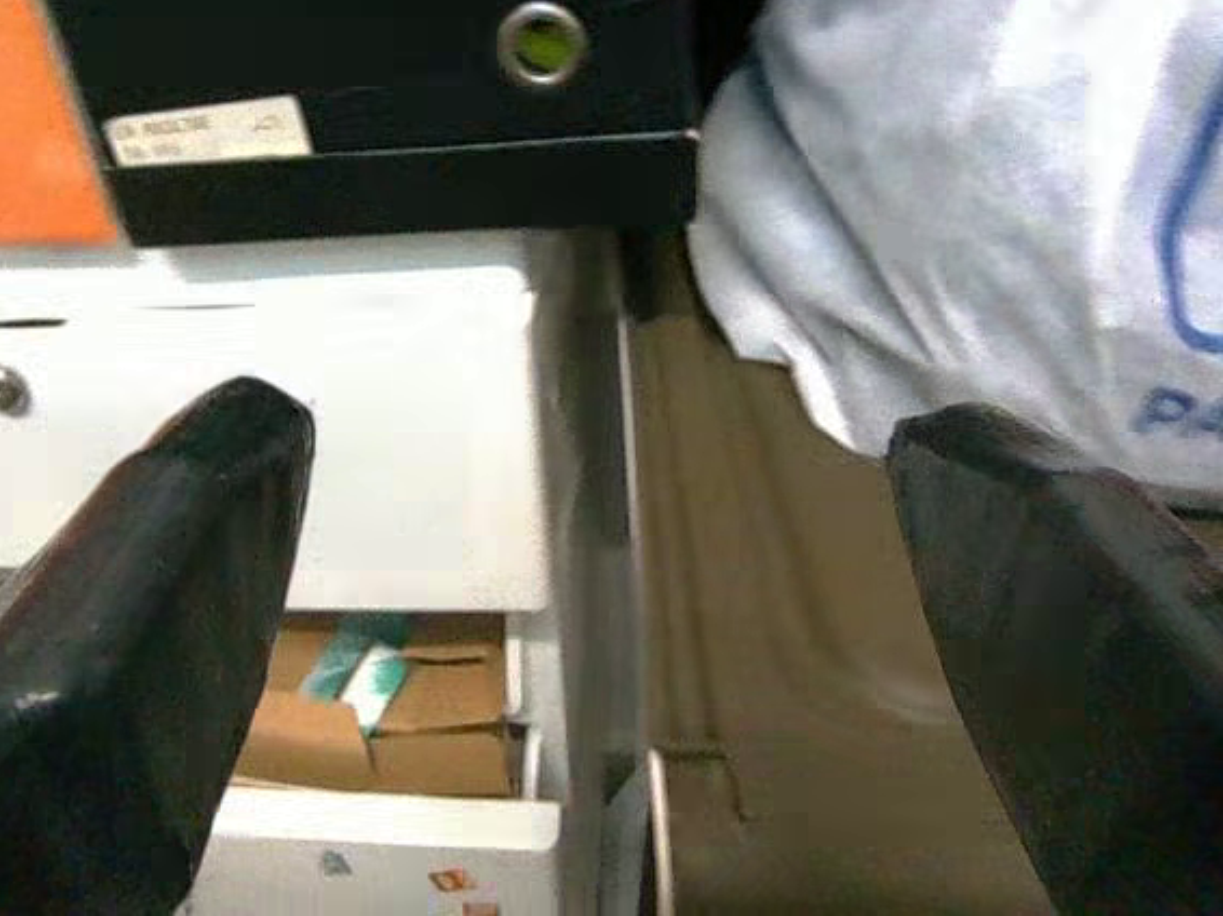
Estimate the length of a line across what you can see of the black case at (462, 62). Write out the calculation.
Real span ≈ 19.4 cm
Edges: (68, 62), (703, 62)
Span in the image = 703 − 68 = 635 px
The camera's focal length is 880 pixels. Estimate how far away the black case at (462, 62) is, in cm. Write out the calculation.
Depth = focal length × real span ÷ span in the image = 880 × 19.4 ÷ 635 = 26.9 cm
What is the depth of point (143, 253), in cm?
31.8
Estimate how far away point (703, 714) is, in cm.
19.5
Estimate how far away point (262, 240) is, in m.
0.296
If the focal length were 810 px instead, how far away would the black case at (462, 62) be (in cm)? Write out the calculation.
Depth = focal length × real span ÷ span in the image = 810 × 19.4 ÷ 635 = 24.7 cm
